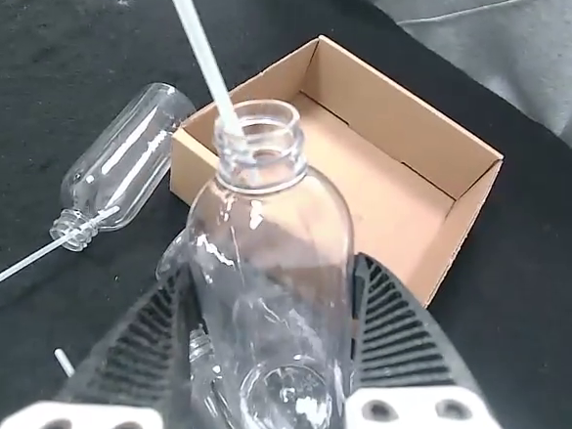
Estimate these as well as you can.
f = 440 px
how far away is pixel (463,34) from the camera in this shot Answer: ~422 millimeters.
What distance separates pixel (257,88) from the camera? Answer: ~293 millimeters.
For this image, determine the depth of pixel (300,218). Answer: ~108 millimeters.
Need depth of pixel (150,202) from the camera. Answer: ~265 millimeters.
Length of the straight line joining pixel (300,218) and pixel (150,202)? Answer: ~179 millimeters.
